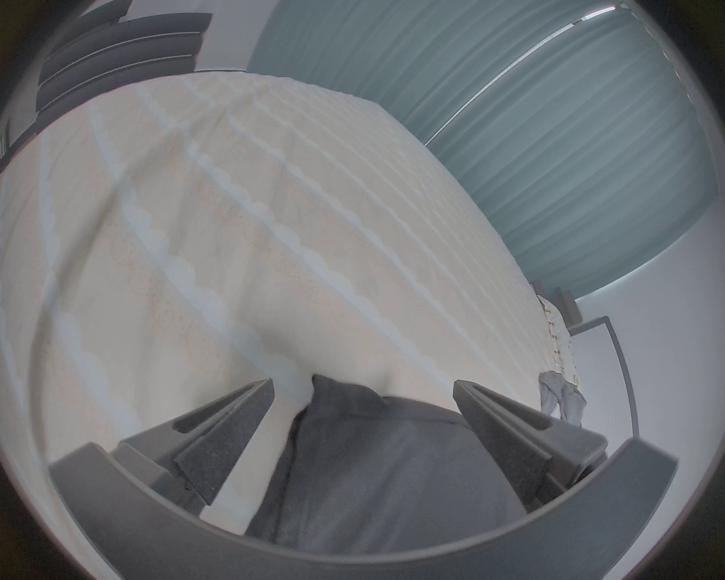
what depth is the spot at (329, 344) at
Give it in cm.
12.9
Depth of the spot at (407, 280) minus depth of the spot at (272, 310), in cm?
9.4
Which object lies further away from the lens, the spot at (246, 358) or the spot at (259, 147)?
spot at (259, 147)
